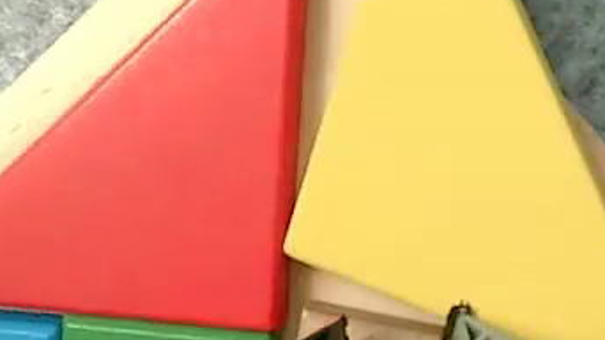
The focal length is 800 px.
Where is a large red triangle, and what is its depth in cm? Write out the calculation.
Pixel: (149, 206)
Endpoints: (90, 92), (284, 299)
Apparent size = √((284 - 90)² + (299 - 92)²) = 284 px
Real size ≈ 4.5 cm
Distance from the camera = focal length · real size / apparent size = 800 · 4.5 / 284 = 12.7 cm
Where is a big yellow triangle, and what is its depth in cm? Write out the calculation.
Pixel: (448, 192)
Endpoints: (292, 223), (562, 106)
Apparent size = √((562 - 292)² + (223 - 106)²) = 294 px
Real size ≈ 4.5 cm
Distance from the camera = focal length · real size / apparent size = 800 · 4.5 / 294 = 12.2 cm
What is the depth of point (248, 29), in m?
0.123
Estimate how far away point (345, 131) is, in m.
0.123
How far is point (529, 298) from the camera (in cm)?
12.1
